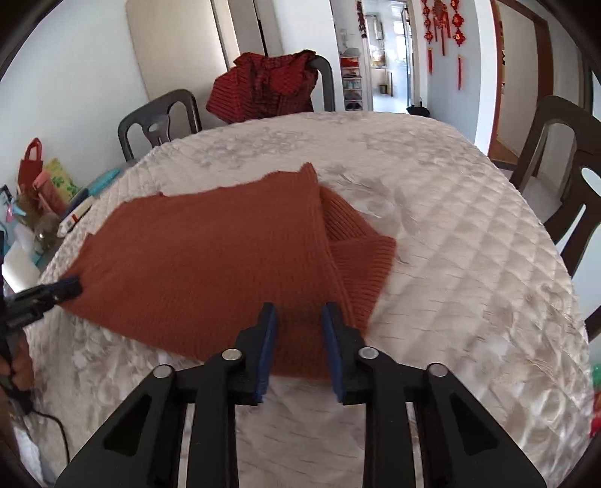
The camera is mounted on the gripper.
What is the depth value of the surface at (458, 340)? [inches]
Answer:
4 inches
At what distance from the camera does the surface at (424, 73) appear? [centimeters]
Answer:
201 centimeters
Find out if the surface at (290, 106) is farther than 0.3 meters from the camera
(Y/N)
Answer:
Y
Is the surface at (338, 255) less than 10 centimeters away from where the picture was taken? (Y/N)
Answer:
N
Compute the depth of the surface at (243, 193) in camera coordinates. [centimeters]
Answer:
23 centimeters
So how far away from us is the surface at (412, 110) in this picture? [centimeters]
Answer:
248 centimeters
